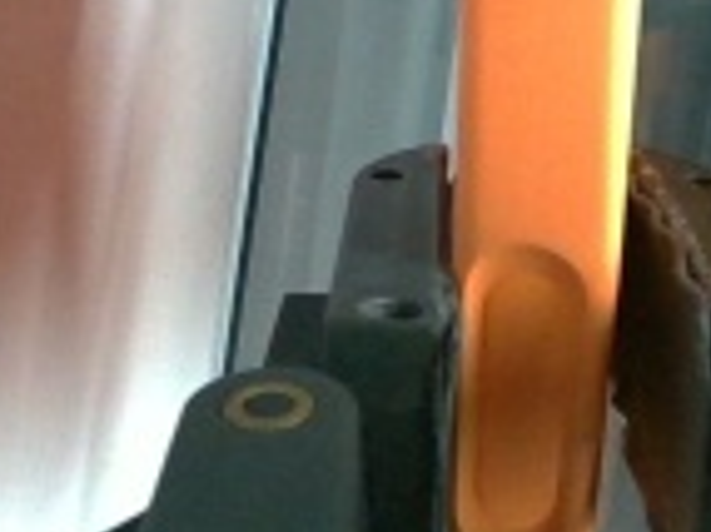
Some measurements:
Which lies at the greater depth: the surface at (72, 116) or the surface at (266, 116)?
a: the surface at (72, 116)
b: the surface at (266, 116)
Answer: b
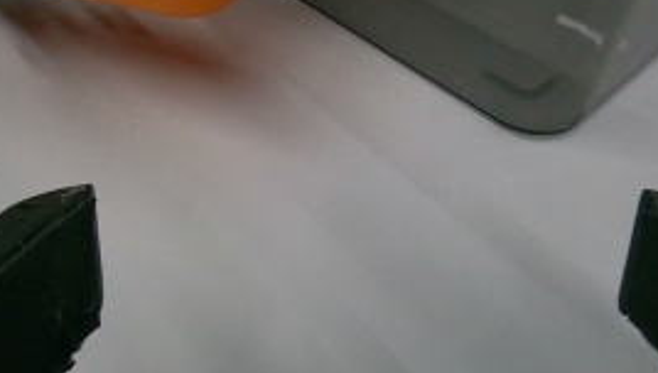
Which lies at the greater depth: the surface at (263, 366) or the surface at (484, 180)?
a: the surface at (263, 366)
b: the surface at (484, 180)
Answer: b
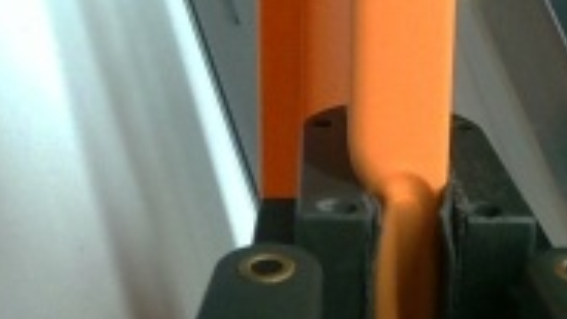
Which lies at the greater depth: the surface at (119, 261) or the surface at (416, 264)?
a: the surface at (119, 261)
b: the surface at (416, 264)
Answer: a
